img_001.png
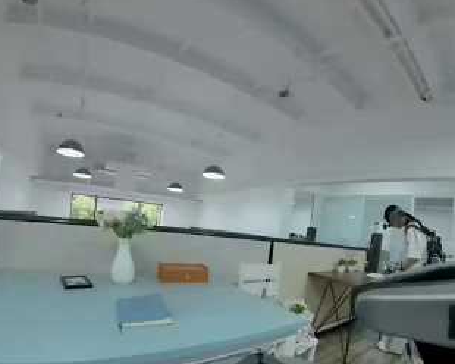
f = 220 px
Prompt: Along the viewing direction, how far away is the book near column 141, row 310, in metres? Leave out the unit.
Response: 0.59

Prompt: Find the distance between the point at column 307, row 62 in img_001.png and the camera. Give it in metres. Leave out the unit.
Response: 3.10

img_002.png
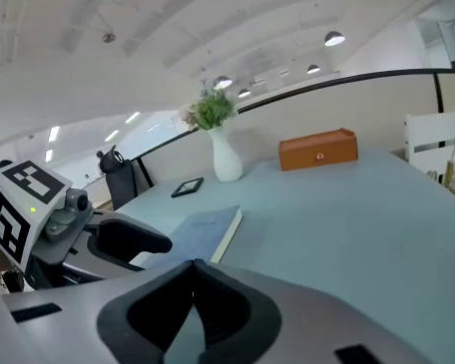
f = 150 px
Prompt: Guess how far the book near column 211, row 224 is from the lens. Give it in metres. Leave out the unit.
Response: 0.30

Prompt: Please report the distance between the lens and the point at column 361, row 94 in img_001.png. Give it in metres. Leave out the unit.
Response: 3.63

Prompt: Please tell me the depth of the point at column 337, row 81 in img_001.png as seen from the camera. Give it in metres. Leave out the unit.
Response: 3.40

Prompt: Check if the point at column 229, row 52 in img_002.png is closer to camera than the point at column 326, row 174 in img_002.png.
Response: no

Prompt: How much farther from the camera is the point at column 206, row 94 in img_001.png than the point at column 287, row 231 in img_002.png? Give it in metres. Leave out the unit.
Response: 4.37

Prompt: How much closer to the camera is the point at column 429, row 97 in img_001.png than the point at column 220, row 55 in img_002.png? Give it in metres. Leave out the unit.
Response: 1.15

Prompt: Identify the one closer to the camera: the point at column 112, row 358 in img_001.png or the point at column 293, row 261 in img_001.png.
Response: point at column 112, row 358 in img_001.png

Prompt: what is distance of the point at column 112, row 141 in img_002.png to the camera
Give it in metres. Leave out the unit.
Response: 4.10

